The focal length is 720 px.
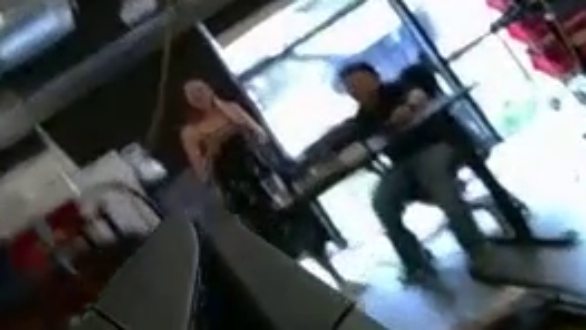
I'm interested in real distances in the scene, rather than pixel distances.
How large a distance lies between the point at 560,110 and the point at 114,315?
5.10m

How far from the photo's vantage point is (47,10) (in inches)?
191.55

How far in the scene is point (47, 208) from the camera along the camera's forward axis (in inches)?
190.98

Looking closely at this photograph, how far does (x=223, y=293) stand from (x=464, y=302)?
389.8 cm

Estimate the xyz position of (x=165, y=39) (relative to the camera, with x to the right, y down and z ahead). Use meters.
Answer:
(-0.909, -0.896, 5.079)

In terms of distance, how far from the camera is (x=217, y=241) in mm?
95

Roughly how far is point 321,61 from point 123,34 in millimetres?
1406

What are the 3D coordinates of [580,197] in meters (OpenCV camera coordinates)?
(1.527, 0.170, 4.343)

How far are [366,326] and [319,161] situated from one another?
4.07 m

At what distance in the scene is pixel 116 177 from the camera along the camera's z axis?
488.3 centimetres

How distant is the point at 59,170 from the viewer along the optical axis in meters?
4.93

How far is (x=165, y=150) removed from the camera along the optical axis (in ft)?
16.31

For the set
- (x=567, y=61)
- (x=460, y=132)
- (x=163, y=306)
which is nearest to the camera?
(x=163, y=306)

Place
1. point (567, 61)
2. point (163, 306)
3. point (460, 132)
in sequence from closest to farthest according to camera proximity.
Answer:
1. point (163, 306)
2. point (460, 132)
3. point (567, 61)

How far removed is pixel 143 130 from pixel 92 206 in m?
0.66

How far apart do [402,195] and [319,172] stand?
1.997 ft

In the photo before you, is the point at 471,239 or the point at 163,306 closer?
the point at 163,306

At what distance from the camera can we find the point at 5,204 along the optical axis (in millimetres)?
4824

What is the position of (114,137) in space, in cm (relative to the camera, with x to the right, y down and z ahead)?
(-125.7, -19.4, 498.3)

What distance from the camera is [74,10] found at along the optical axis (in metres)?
5.03

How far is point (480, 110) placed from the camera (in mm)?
4925

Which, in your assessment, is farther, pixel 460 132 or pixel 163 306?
pixel 460 132
